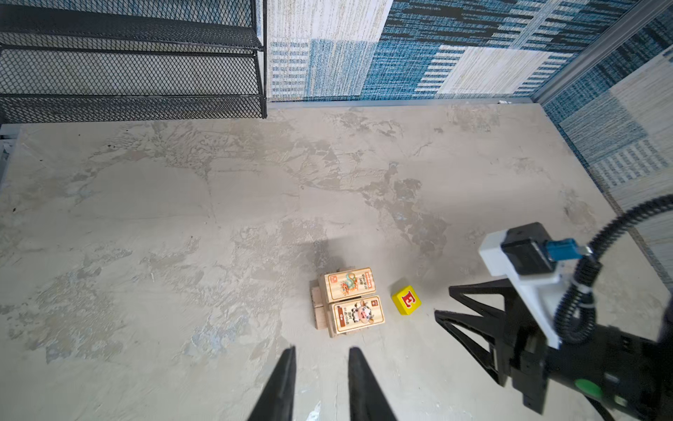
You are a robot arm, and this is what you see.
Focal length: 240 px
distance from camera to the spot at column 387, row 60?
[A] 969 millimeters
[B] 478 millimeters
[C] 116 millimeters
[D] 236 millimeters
B
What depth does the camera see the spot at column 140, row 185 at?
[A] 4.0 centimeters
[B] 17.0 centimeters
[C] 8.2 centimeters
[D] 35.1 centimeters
D
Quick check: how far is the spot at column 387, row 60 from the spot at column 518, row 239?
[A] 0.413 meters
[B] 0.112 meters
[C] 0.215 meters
A
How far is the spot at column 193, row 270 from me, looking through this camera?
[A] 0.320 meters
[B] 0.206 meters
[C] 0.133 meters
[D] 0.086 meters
A
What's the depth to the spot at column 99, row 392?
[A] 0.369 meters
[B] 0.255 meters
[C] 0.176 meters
B
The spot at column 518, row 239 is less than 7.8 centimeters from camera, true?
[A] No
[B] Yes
A
